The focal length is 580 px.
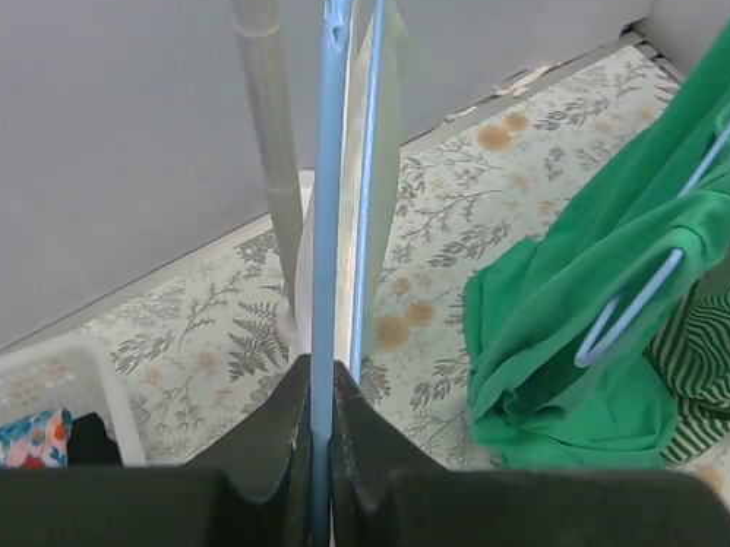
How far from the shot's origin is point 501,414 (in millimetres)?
469

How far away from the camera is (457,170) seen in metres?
0.706

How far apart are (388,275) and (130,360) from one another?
0.292 meters

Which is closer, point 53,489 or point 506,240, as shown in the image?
point 53,489

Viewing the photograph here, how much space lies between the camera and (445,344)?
1.981 feet

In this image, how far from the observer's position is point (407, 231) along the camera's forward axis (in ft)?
2.184

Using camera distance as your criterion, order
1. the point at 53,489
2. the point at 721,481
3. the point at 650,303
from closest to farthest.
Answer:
the point at 53,489 < the point at 650,303 < the point at 721,481

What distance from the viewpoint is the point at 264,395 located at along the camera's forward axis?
575 mm

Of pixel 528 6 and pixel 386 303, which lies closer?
pixel 386 303

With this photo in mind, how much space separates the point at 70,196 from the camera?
516 mm

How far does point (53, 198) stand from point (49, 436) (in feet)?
0.707

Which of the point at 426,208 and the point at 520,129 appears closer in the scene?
the point at 426,208

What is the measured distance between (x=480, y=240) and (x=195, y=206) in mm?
321

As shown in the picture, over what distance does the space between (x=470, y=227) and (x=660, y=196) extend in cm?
25.9

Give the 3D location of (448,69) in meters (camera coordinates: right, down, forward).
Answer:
(0.096, -0.237, 0.685)

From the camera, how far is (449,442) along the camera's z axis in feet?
1.828

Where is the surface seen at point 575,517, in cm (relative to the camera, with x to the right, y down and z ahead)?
(1.2, 1.4, 3.2)

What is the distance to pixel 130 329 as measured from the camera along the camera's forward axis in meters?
0.606

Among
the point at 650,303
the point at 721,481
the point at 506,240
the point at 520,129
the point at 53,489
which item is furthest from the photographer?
the point at 520,129

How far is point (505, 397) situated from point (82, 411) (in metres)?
0.393

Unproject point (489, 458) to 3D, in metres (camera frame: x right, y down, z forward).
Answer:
(0.119, 0.177, 0.550)

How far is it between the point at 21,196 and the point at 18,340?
217 mm

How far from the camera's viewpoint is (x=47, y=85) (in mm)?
424
